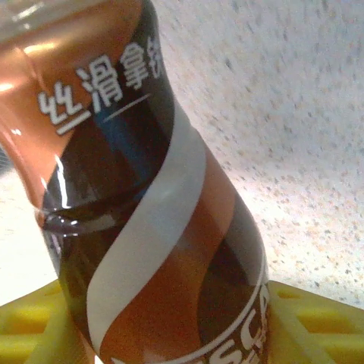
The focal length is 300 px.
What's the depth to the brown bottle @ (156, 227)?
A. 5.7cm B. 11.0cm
A.
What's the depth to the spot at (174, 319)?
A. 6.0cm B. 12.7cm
A.
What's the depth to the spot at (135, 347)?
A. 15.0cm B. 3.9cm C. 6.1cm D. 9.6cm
C.
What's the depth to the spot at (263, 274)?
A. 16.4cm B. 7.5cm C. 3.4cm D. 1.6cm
B.
